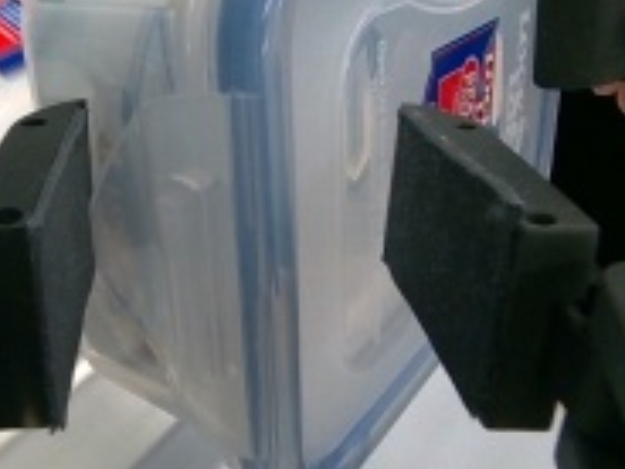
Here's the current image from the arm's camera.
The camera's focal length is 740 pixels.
Question: The point at (161, 246) and the point at (616, 429): which is further from the camera?
Answer: The point at (161, 246)

Question: does the point at (239, 310) exceed 4.6 centimetres in distance from the camera
Return a boolean.
Answer: True

Question: how far apart the point at (28, 399) and the point at (616, 429)
(Unit: cm)
Answer: 6.1 centimetres

Question: Of the two, the point at (450, 287) and the point at (521, 450), which is closest to the camera?
Answer: The point at (450, 287)

Question: How far does the camera sit from the point at (28, 399) in cm?
Answer: 8.1 centimetres

Question: Depth reading at the point at (239, 5) in cm?
Answer: 9.1 centimetres

Question: Estimate, in the real 3D scene, the distance from the point at (521, 450) to the point at (239, 5). (Unit: cm)
Answer: 50.6 centimetres

Question: Straight-line distance, the point at (161, 246) to the point at (239, 310) in cm?
Answer: 1.7 centimetres

